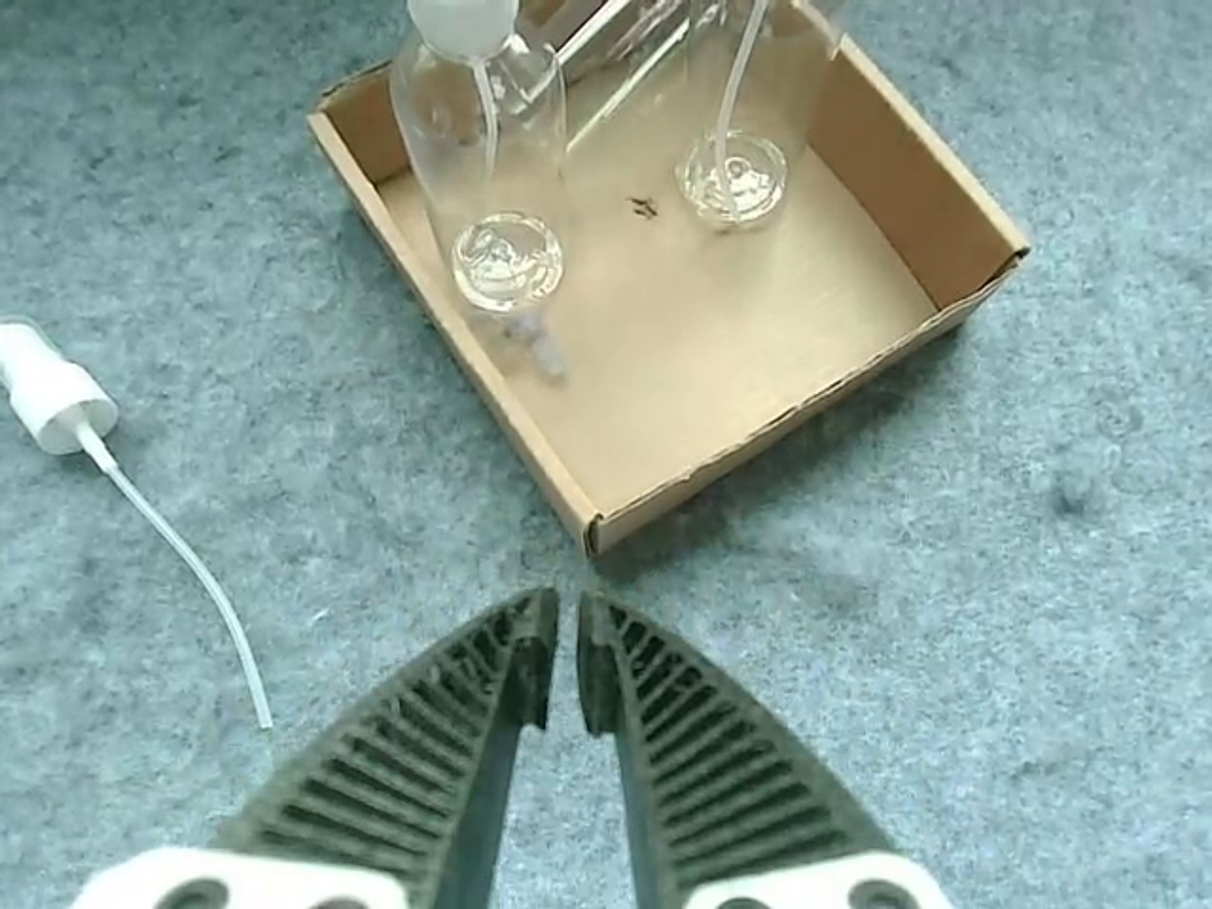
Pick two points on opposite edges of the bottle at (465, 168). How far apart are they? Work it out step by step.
Real size ≈ 3.8 cm
Edges: (411, 168), (561, 168)
Size in the image = 561 − 411 = 150 px
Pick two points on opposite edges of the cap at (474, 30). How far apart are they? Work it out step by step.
Real size ≈ 1.9 cm
Edges: (419, 30), (512, 30)
Size in the image = 512 − 419 = 93 px
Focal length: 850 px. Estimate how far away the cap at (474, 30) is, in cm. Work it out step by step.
Distance = focal length × real size ÷ size in the image = 850 × 1.9 ÷ 93 = 17.4 cm
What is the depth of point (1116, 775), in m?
0.240
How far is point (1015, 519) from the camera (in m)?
0.261
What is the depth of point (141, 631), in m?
0.245
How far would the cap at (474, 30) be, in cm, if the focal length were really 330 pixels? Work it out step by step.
Distance = focal length × real size ÷ size in the image = 330 × 1.9 ÷ 93 = 6.7 cm
